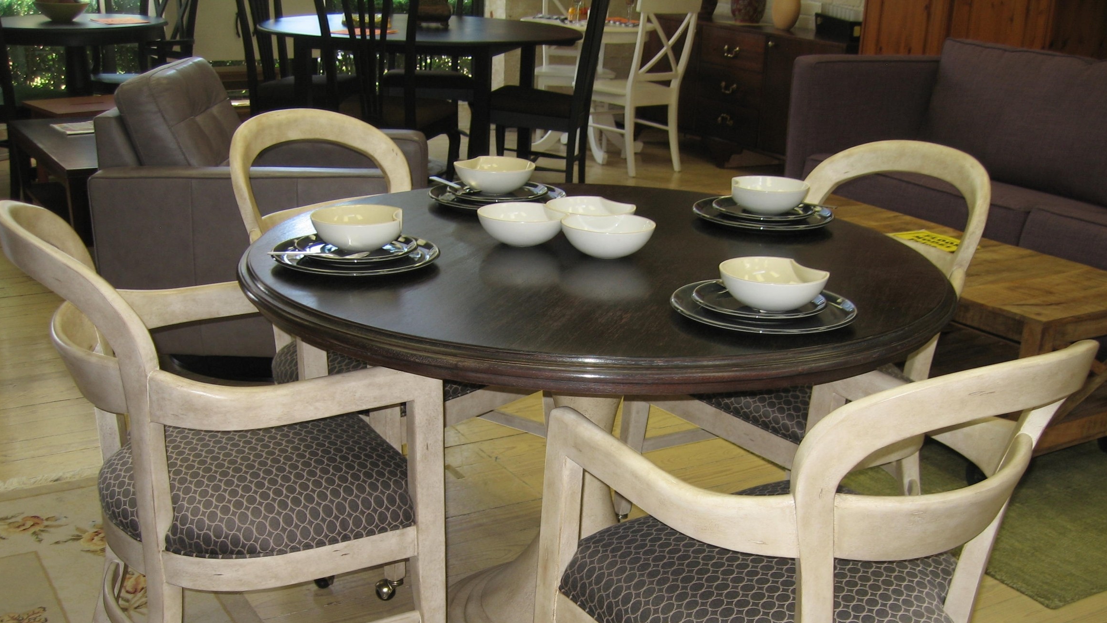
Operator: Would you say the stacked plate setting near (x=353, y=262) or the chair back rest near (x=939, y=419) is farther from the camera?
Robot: the stacked plate setting
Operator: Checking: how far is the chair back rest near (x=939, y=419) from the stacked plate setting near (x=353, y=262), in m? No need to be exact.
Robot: 0.97 m
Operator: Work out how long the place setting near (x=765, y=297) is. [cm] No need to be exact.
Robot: 26 cm
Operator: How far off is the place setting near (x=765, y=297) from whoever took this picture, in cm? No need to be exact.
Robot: 234 cm
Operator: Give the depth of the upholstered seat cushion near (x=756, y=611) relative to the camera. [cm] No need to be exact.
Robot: 228 cm
